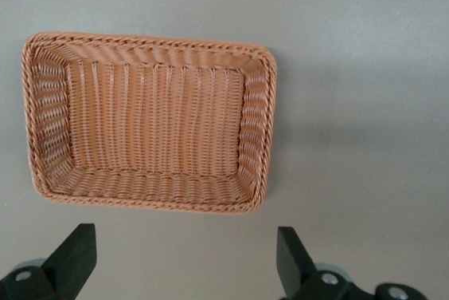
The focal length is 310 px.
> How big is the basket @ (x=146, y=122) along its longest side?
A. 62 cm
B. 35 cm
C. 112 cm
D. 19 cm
B
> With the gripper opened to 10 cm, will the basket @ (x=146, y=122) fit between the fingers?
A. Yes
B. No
B
